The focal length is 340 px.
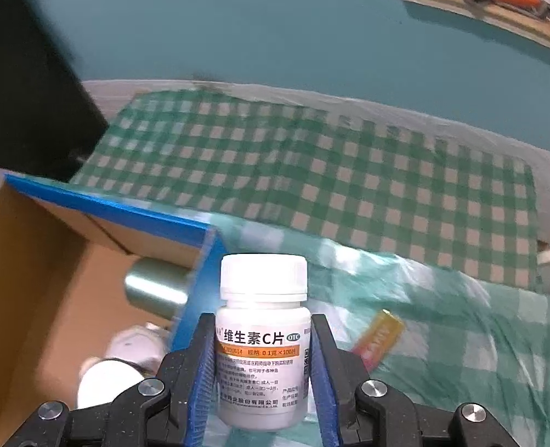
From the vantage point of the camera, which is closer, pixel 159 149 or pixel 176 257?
pixel 176 257

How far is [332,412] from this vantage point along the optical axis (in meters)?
0.070

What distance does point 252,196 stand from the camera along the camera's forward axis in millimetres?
708

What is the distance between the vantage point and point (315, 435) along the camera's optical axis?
0.209 metres

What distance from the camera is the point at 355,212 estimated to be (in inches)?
26.35

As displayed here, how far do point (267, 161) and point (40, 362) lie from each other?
0.599 m

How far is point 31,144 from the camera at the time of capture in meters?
0.880

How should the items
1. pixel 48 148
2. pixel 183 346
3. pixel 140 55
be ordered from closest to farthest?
pixel 183 346 → pixel 140 55 → pixel 48 148

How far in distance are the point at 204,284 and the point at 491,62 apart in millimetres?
663

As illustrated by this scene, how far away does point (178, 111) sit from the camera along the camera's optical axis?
876 mm

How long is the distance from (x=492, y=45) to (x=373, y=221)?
0.435 m

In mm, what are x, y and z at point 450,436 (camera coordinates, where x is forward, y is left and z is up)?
(60, -42, -49)

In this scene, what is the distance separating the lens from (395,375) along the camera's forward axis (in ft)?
0.732

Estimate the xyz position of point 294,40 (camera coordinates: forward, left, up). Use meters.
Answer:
(0.651, -0.044, 0.393)

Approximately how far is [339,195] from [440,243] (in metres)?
0.230

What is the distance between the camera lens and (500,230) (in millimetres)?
600

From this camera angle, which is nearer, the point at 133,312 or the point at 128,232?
the point at 128,232

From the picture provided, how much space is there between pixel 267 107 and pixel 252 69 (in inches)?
4.06

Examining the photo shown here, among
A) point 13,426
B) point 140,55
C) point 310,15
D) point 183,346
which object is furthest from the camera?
point 140,55

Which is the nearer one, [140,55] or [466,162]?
[466,162]

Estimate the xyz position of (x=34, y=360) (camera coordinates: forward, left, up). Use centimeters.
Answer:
(25.6, 24.2, -13.5)

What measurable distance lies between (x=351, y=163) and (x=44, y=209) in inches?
23.65

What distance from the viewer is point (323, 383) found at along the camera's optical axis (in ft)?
0.273
